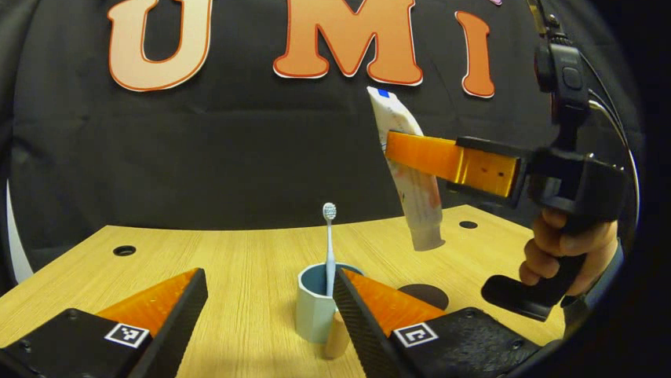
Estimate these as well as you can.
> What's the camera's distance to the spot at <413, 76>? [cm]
58.2
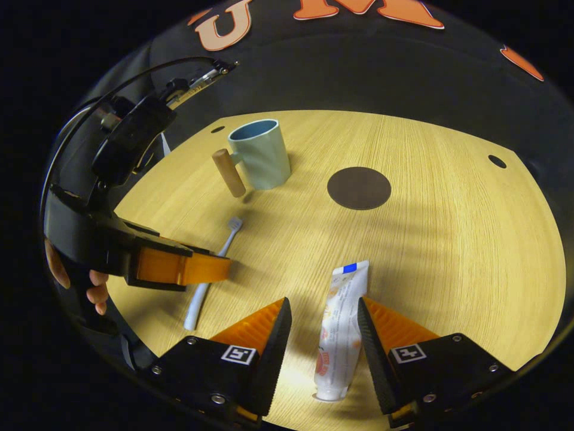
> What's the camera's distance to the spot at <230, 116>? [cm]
60.7
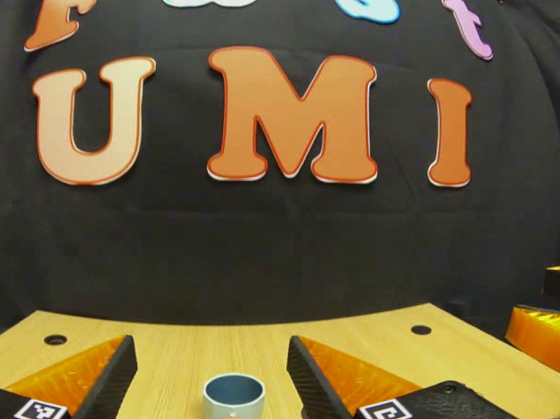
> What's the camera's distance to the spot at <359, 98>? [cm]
63.0
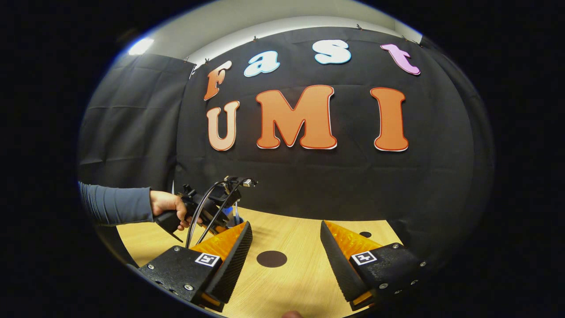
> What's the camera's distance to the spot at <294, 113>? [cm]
54.7
